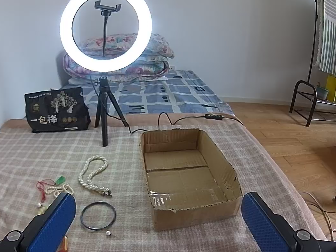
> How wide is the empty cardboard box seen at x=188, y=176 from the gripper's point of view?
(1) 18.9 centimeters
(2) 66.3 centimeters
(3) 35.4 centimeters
(1) 18.9 centimeters
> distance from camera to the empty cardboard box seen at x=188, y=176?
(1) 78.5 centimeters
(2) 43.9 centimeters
(2) 43.9 centimeters
